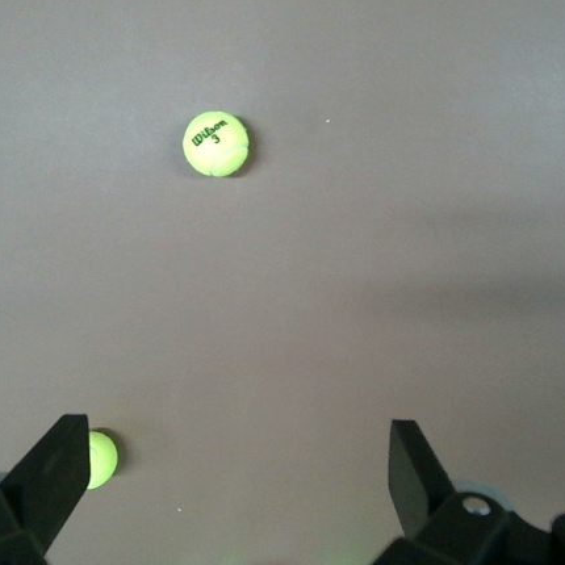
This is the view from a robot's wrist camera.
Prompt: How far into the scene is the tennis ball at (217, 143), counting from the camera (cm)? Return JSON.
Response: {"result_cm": 52.1}

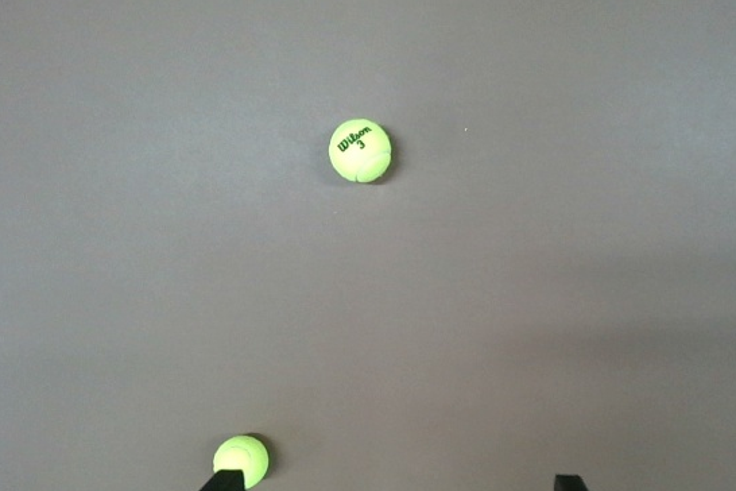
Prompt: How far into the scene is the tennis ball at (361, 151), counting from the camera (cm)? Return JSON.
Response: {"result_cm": 56.4}

